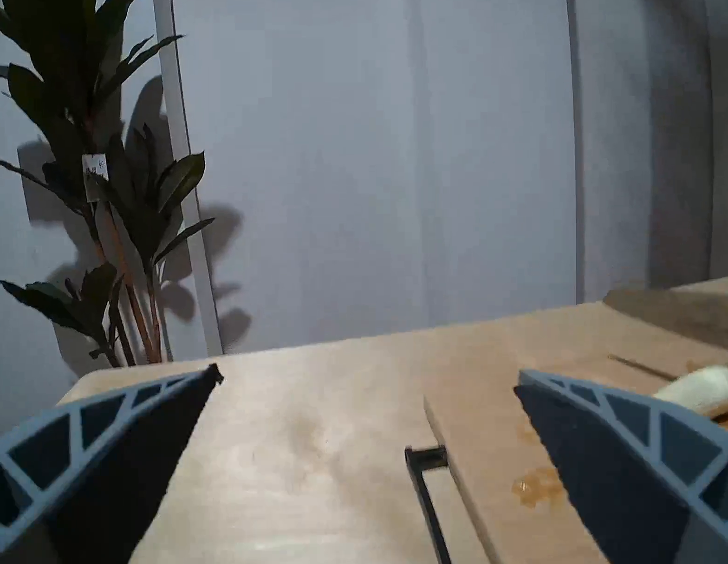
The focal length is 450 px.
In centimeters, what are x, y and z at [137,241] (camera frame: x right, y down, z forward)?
(-64.9, -11.2, 126.3)

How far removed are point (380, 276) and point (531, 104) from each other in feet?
2.604

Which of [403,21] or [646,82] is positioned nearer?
[403,21]

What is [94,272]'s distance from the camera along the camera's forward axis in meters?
1.063

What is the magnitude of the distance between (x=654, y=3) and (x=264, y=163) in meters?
1.655

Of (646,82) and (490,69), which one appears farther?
(646,82)

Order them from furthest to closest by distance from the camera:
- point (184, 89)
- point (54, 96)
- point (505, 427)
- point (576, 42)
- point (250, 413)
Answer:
point (576, 42), point (184, 89), point (54, 96), point (250, 413), point (505, 427)

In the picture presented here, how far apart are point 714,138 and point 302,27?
5.667 ft

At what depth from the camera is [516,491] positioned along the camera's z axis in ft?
0.838

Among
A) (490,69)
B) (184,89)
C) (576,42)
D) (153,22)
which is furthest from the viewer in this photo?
(576,42)

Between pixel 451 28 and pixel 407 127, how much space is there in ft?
1.181

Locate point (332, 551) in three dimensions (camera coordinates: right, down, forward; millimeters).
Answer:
(-18, 152, 250)

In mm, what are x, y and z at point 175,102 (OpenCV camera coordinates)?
(-607, -571, 1381)

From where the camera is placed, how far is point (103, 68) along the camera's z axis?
1189 millimetres

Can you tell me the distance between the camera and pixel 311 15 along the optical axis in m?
1.428

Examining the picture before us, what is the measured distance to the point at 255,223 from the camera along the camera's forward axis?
62.63 inches

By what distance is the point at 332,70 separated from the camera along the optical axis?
4.862 ft

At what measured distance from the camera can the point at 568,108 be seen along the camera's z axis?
1.420 m

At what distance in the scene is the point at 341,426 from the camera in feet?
1.205

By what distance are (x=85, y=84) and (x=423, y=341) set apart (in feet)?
3.715

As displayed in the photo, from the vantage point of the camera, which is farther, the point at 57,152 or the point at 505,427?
the point at 57,152

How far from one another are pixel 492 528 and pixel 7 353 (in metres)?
1.978

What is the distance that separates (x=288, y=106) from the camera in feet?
4.920
